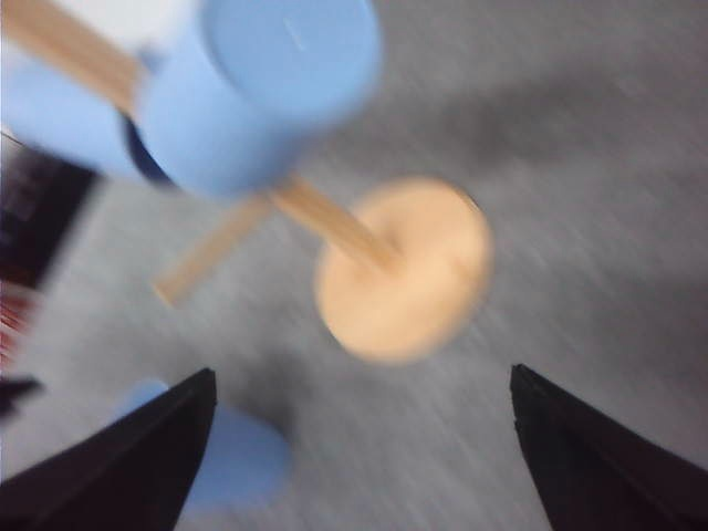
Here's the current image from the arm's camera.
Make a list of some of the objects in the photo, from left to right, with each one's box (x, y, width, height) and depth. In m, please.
1. wooden mug tree: [2, 0, 490, 363], 0.371 m
2. blue mug: [115, 379, 176, 135], 0.343 m

